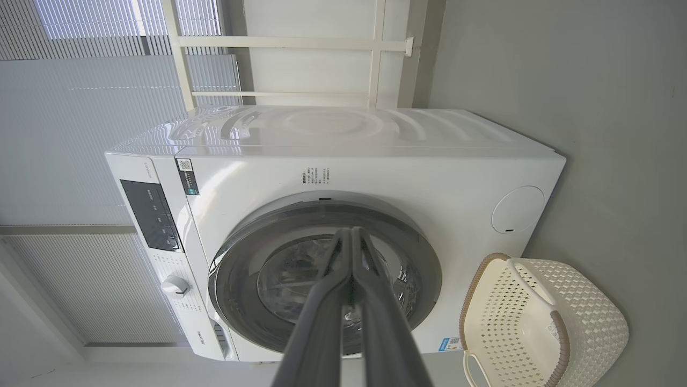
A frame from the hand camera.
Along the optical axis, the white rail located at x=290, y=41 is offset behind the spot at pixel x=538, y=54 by 465 millimeters.
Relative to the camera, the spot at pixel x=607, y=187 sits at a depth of 396 millimeters.
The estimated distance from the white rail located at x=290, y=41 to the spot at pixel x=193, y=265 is 865 millimeters.
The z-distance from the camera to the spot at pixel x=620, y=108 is 370 millimeters.
